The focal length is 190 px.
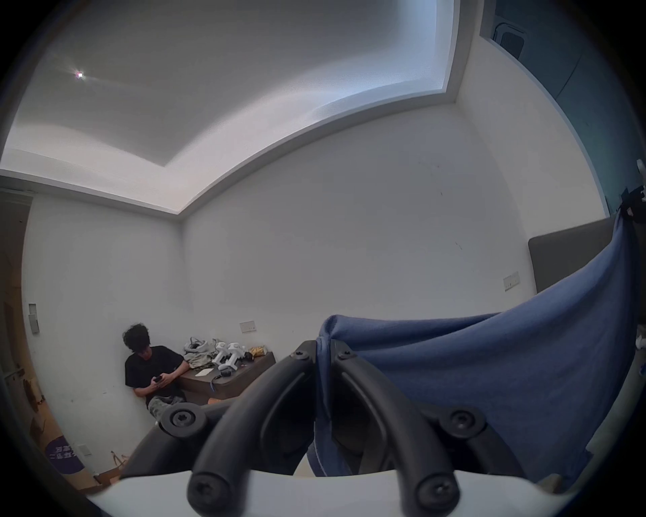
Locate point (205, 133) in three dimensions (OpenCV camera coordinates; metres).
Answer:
(-1.128, -1.206, 1.342)

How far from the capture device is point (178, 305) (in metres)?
1.61

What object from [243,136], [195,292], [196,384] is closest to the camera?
[196,384]

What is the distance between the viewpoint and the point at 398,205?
125.6 cm

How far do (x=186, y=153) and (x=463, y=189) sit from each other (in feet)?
8.22

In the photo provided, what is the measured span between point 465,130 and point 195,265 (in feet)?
9.65

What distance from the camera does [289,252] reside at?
1.47 m

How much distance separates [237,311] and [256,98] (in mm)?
1965

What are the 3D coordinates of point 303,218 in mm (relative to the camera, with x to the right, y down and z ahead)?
(-151, -312, 1447)

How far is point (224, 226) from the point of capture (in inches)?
65.97

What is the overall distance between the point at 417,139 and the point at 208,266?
7.350 feet

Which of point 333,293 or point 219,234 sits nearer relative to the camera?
point 333,293

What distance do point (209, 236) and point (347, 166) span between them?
1477 mm

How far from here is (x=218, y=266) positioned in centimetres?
167.1

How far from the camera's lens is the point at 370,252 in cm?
129.7

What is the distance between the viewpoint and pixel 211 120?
1.25m

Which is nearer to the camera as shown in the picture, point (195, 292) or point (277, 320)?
point (277, 320)

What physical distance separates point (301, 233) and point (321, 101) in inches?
50.12

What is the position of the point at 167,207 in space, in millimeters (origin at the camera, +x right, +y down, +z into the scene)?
(-1787, -592, 1667)

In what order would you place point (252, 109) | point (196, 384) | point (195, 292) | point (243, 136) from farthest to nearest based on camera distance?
point (195, 292), point (243, 136), point (252, 109), point (196, 384)

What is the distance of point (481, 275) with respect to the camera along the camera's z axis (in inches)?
41.66

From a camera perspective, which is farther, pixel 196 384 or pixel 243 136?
pixel 243 136

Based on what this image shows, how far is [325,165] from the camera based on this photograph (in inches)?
55.87
